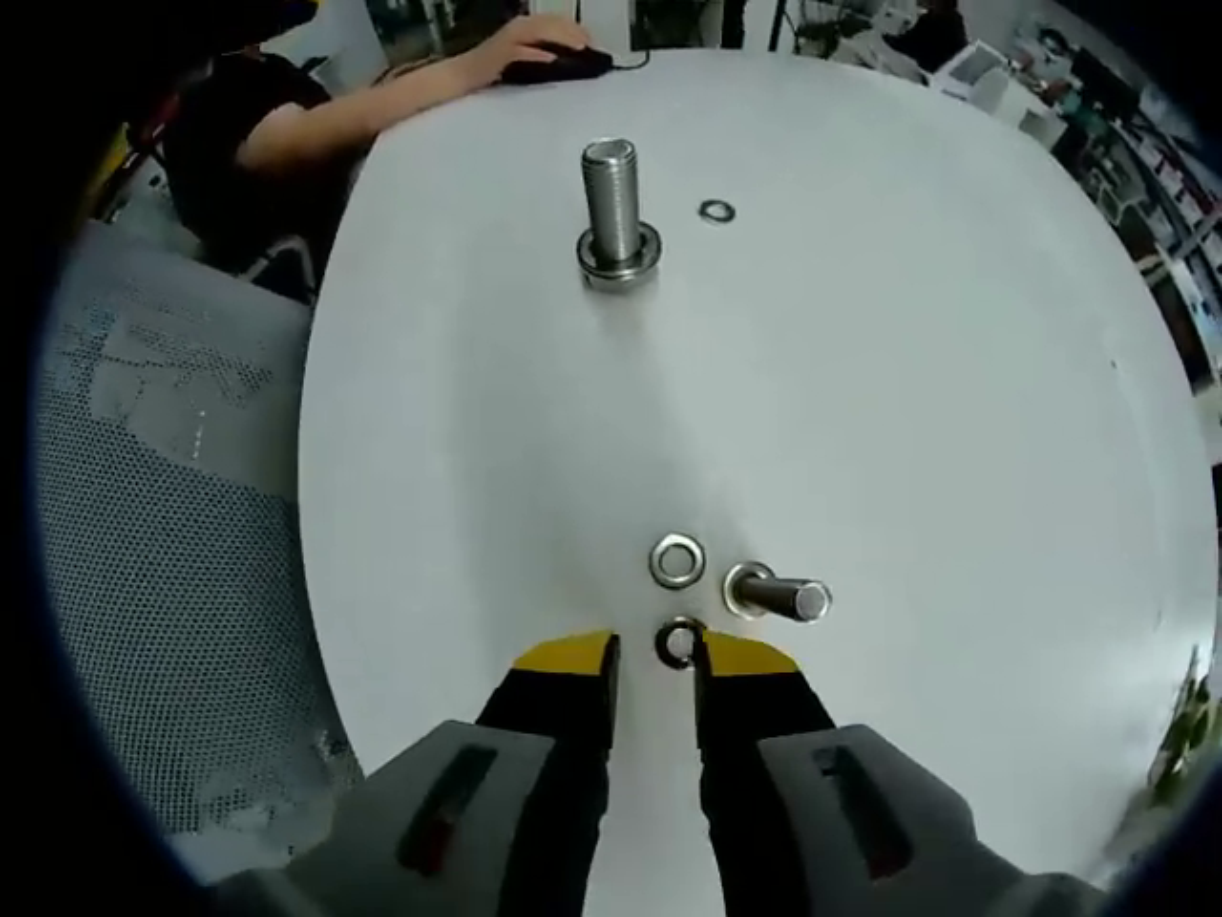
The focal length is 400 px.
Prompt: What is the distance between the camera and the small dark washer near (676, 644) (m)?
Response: It's about 0.129 m away.

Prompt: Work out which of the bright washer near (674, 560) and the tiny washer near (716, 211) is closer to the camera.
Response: The bright washer is the nearer one.

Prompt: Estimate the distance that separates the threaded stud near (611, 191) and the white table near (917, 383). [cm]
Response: My estimate is 15.4 cm.

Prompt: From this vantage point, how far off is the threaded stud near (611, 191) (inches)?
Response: I'd say 4.7 in.

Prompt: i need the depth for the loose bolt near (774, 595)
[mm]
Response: Its depth is about 90 mm.

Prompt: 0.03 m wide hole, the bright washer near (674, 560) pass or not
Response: Yes

